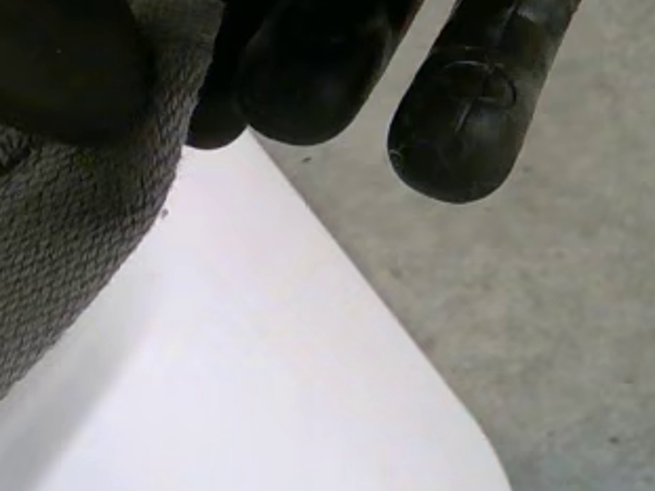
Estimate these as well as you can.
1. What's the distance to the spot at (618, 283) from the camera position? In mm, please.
547
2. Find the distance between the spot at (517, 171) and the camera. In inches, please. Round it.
21
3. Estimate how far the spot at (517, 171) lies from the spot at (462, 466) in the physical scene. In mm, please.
181
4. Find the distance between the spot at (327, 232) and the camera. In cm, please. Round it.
55
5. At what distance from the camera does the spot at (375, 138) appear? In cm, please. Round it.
53
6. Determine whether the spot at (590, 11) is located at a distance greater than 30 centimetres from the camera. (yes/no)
yes
